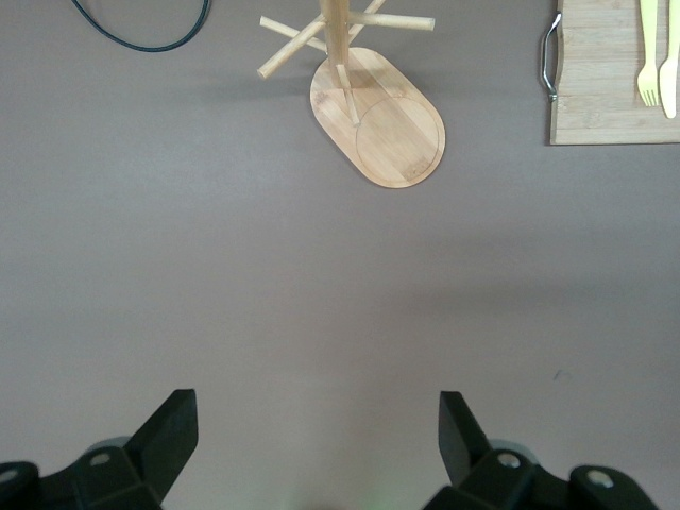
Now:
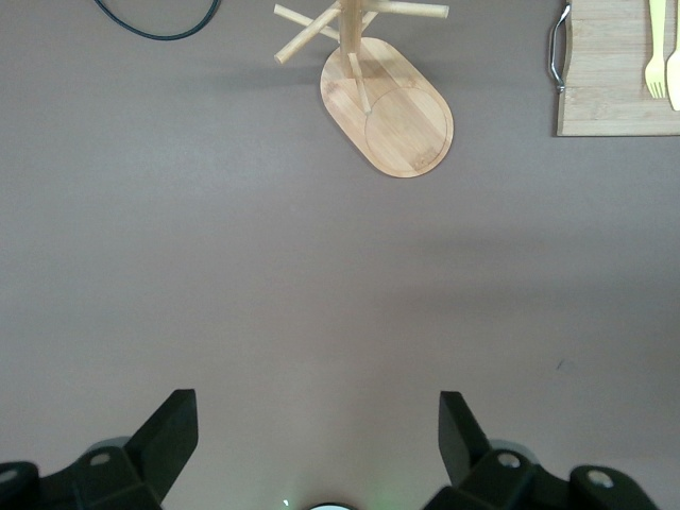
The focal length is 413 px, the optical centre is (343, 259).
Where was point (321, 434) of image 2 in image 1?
[315, 448]
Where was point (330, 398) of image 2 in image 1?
[324, 412]
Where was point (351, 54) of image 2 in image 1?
[339, 65]
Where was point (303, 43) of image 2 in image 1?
[287, 56]
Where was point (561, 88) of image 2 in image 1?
[553, 97]
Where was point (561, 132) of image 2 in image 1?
[554, 140]
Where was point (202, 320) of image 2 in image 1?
[193, 334]
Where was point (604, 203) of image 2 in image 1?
[598, 212]
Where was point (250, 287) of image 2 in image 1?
[241, 300]
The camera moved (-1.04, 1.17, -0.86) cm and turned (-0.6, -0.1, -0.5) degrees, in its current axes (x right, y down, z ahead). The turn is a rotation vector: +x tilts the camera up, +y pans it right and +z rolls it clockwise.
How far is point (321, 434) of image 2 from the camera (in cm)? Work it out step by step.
Match in image 1: (315, 448)
Lens distortion: small
With the camera's turn undone = (315, 448) rotated by (0.6, 0.1, 0.5) degrees = (314, 443)
Parallax in y = 443 − 434 = 9 px, too small to triangulate
Depth by eye ≈ 69.1 cm
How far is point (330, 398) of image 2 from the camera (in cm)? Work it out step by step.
Match in image 1: (324, 412)
Lens distortion: small
With the camera's turn undone = (324, 412) rotated by (0.6, 0.1, 0.5) degrees = (323, 407)
Parallax in y = 407 − 398 = 9 px, too small to triangulate
Depth by eye ≈ 68.0 cm
